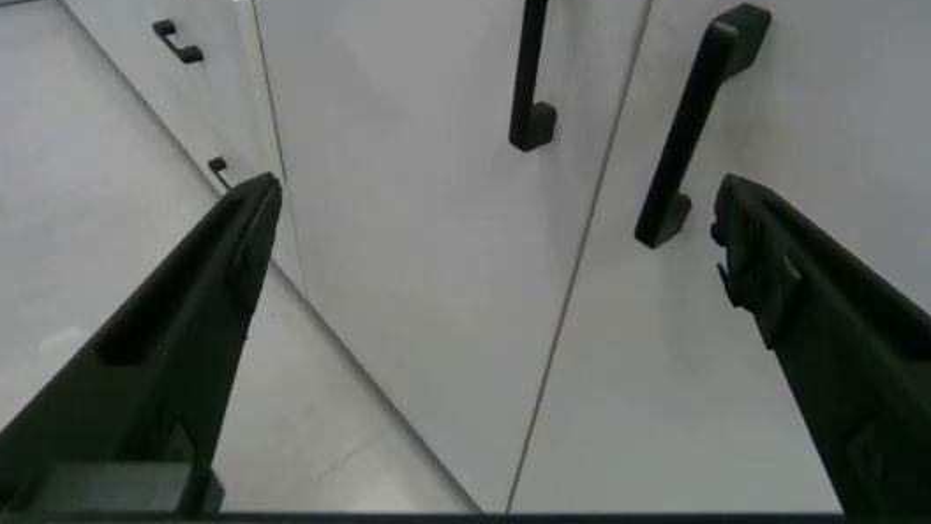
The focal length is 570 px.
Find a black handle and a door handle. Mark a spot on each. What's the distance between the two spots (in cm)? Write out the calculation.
Black handle: at (737, 29), depth ≈ 17.8 cm
Door handle: at (189, 55), depth ≈ 65.6 cm
Offset across the image ≈ 41.5 cm
Depth offset = 65.6 − 17.8 = 47.8 cm
Total distance = √(offset across the image² + depth offset²) = √(41.5² + 47.8²) = 63.3 cm
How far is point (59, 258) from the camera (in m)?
0.953
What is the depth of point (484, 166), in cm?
35.0
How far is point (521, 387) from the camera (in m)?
0.441
